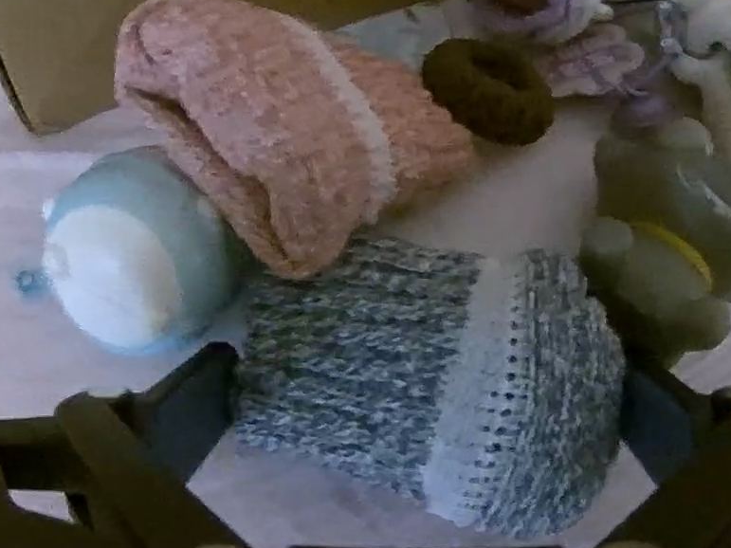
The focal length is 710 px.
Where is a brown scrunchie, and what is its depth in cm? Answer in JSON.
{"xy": [490, 86], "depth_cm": 19.3}
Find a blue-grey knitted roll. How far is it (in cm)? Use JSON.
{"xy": [424, 394], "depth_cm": 12.7}
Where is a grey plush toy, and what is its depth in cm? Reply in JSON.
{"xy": [670, 224], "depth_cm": 16.0}
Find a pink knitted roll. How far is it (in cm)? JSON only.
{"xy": [282, 129], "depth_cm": 13.0}
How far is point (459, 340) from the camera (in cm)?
13.0
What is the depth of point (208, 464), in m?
0.147
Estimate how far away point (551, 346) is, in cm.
12.8
